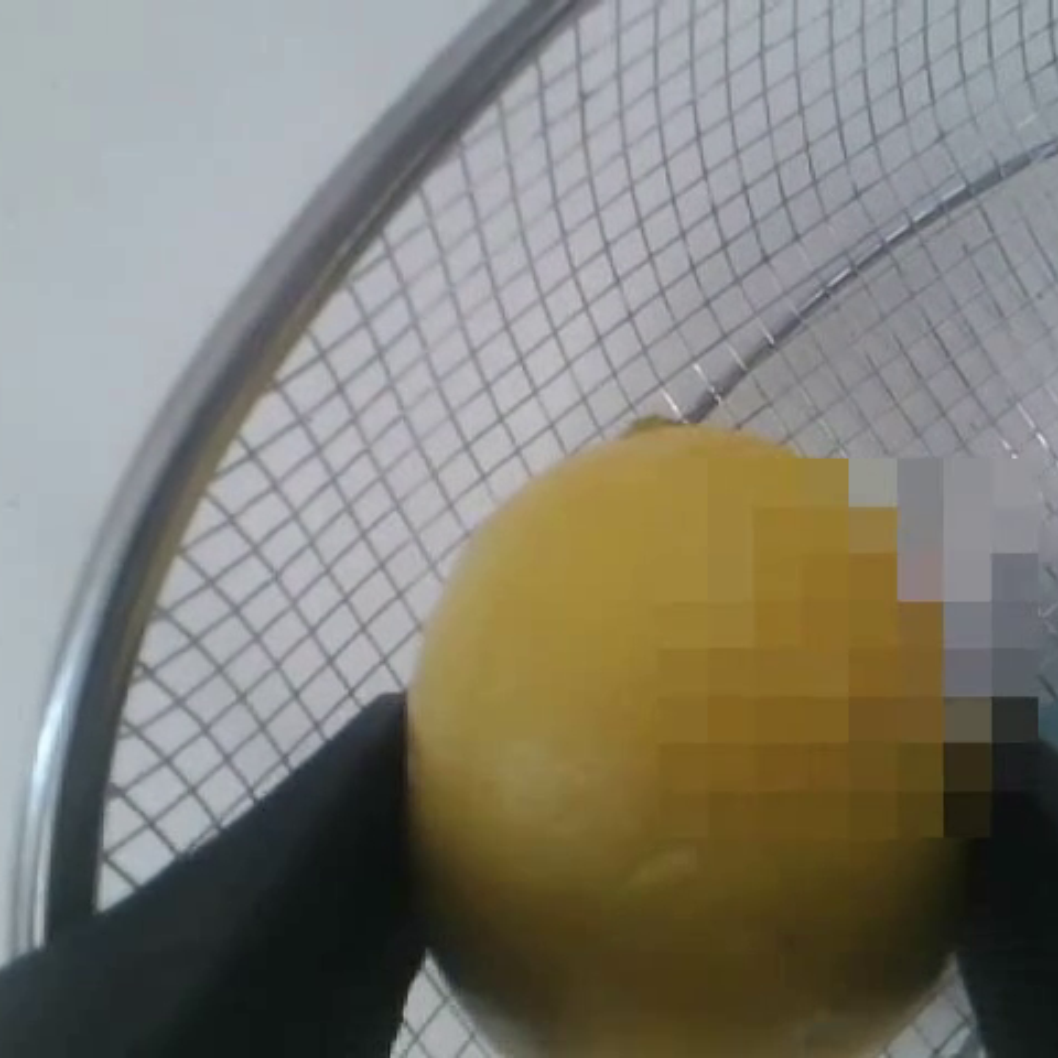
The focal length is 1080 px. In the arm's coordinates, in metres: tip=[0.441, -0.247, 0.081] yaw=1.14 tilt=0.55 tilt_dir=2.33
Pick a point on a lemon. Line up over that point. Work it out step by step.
Lemon: at (651, 730)
Going straight down, the gripper lands at: (683, 769)
Error right in the picture ≈ -0.010 m
Error up in the picture ≈ 0.007 m
Picture right, in the arm's axes = (cos(yaw), sin(yaw)) = (cos(1.14), sin(1.14)) = (0.418, 0.909)
Picture up, in the arm's axes = (-sin(yaw), cos(yaw)) = (-0.909, 0.418)
Move = error right × picture right + error up × picture up = -0.010 × (0.418, 0.909) + 0.007 × (-0.909, 0.418) = (-0.011, -0.006) m
Target = tip + move = (0.441, -0.247) + (-0.011, -0.006) = (0.430, -0.253) m
Length of the move = √((-0.011)² + (-0.006)²) = 0.013 m
Lined up already (within 0.02 m)? 0.013 < 0.02, so yes
